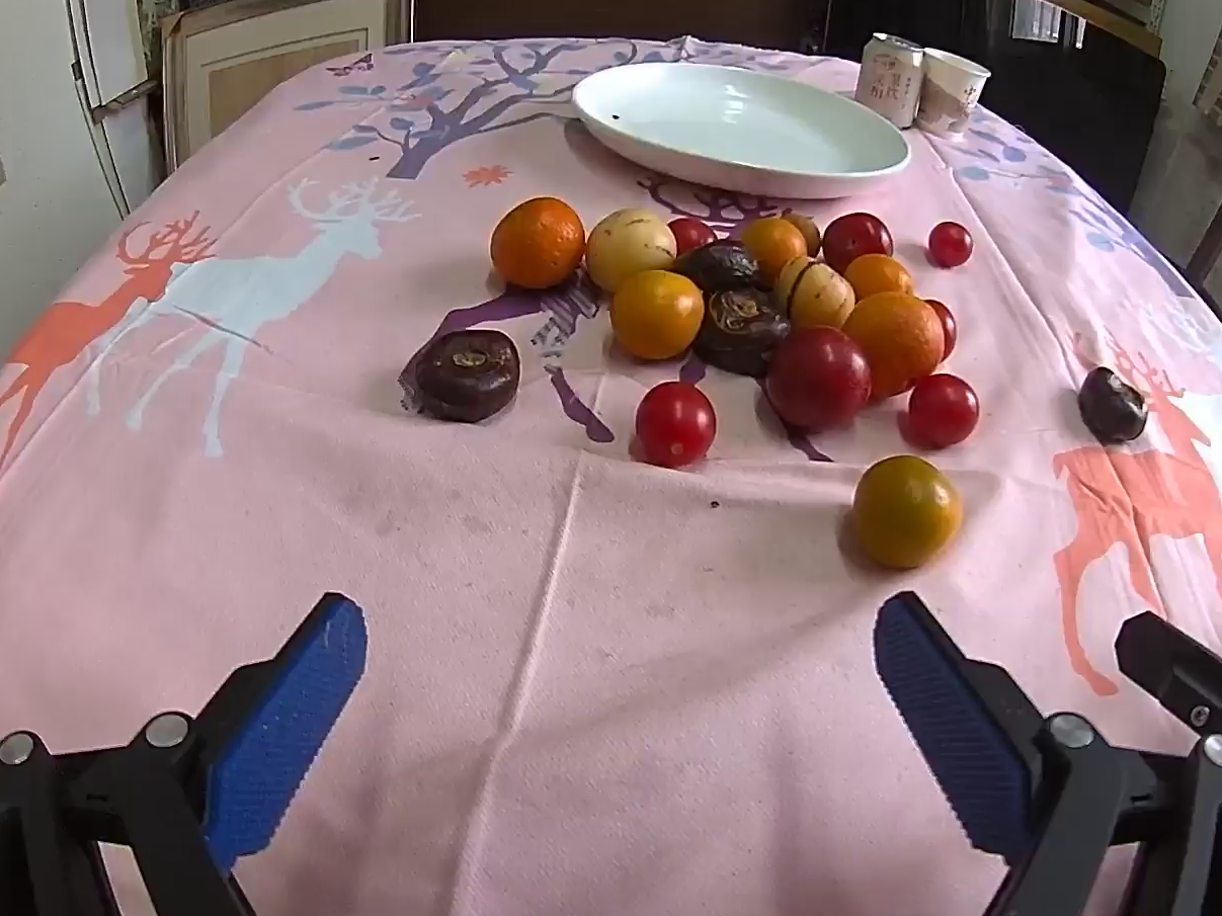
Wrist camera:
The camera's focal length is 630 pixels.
From the viewpoint of someone looking back toward the camera, is the white paper cup left of the orange fruit at <535, 251>? -> Yes.
If a hook dragged the white paper cup horizontally until it lined up with the picture's centre, would it move left or right? -> Left.
If the only one of the white paper cup and the orange fruit at <535, 251> left unmoved is the one nearest the lens, is the orange fruit at <535, 251> left unmoved? -> Yes.
If y counts upward from the bottom of the image, does max(y of the orange fruit at <535, 251>, y of the white paper cup) equal the y of the orange fruit at <535, 251>? -> No.
With two side-by-side cameras at this spot, which would have the bigger pixel offset between views: the white paper cup or the orange fruit at <535, 251>? -> The orange fruit.
If detections are sorted by top-left-origin y in ascending order, which comes first, the white paper cup or the orange fruit at <535, 251>? -> The white paper cup.
